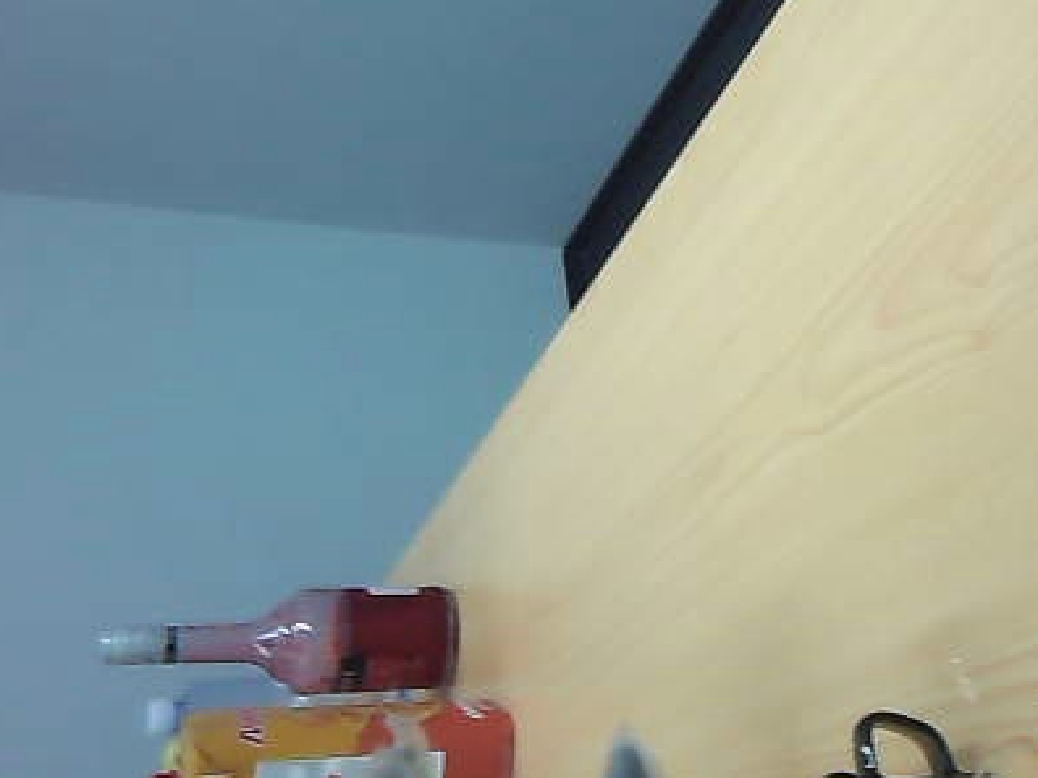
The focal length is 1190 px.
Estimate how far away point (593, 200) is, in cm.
267.8
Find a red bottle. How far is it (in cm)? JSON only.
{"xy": [297, 637], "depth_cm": 100.0}
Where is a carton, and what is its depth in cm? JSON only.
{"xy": [342, 766], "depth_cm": 83.4}
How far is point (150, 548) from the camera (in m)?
2.15
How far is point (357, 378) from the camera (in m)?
2.48
